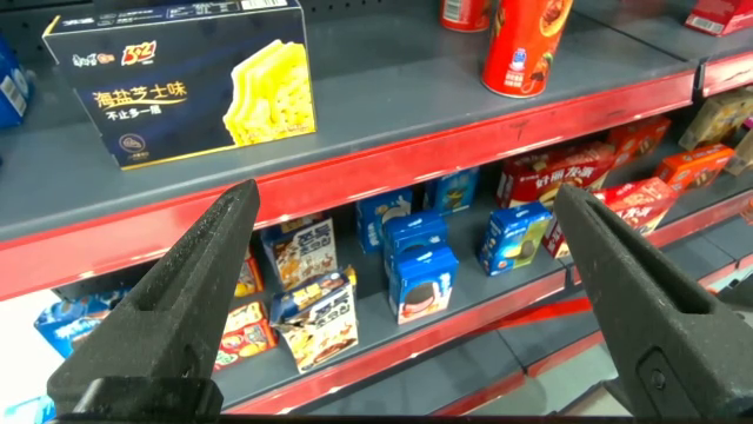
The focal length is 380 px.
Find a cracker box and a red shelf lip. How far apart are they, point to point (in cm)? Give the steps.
Cracker box: at (186, 72), depth ≈ 20.2 cm
Red shelf lip: at (727, 72), depth ≈ 48.2 cm
Offset in the image plane ≈ 55.6 cm
Depth offset = 48.2 - 20.2 = 28.0 cm
Straight-line distance = sqrt(offset in the image plane^2 + depth offset^2) = sqrt(55.6^2 + 28.0^2) = 62.3 cm
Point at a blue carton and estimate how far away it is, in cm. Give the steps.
Location: (451, 190)
Edges: (423, 202), (476, 185)
Size in pixels = sqrt((476 - 423)^2 + (202 - 185)^2) = 56 px
Real size ≈ 12.1 cm
Depth = focal length * real size / size in pixels = 380 * 12.1 / 56 = 82.1 cm
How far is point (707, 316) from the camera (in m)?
0.076
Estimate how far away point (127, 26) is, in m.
0.180
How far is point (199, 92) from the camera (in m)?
0.212
